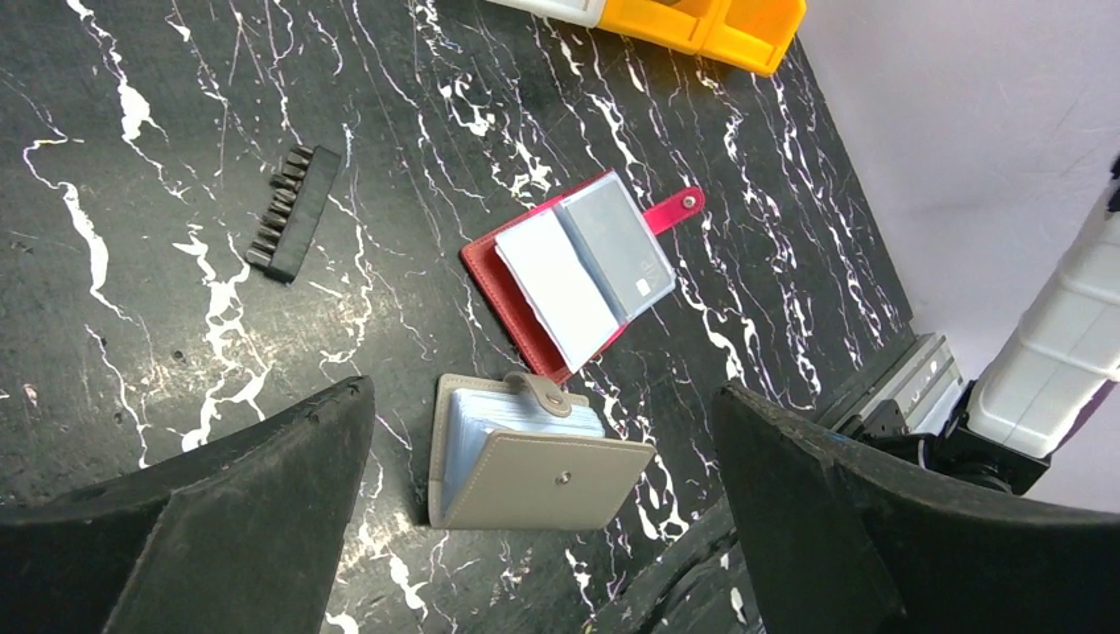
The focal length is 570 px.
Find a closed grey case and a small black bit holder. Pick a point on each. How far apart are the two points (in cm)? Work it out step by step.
Closed grey case: pixel (528, 456), depth ≈ 27.7 cm
Small black bit holder: pixel (293, 211), depth ≈ 28.9 cm
Offset across the image ≈ 17.0 cm
Depth offset = 28.9 - 27.7 = 1.2 cm
Straight-line distance = √(offset across the image² + depth offset²) = √(17.0² + 1.2²) = 17.0 cm
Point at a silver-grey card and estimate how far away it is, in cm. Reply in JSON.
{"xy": [618, 245], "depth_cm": 39.8}
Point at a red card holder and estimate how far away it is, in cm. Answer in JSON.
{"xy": [495, 271], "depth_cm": 35.6}
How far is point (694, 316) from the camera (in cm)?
46.5
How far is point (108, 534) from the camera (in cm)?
6.0
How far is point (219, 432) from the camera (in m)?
0.256
